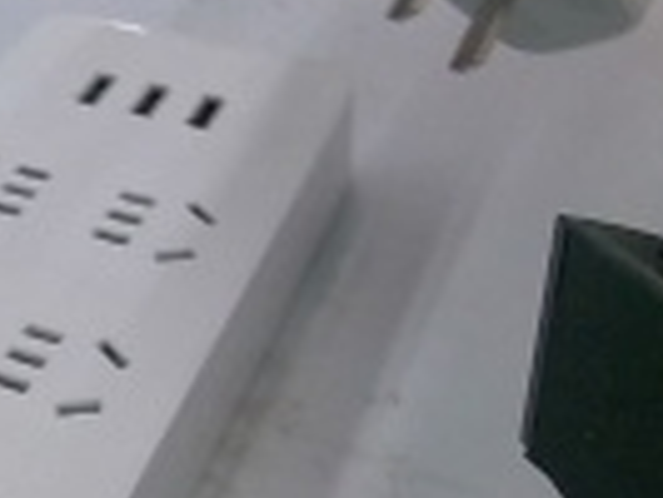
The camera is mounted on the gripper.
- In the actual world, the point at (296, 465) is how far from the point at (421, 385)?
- Approx. 3.4 cm.
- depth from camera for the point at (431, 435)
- Approx. 22.3 cm.
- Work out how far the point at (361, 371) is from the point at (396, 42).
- Approx. 13.2 cm.
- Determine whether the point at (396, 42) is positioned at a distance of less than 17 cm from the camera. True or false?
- False.
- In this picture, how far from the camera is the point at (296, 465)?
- Approx. 21.4 cm.
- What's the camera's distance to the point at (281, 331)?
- Approx. 24.2 cm.
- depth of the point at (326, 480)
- Approx. 21.2 cm.
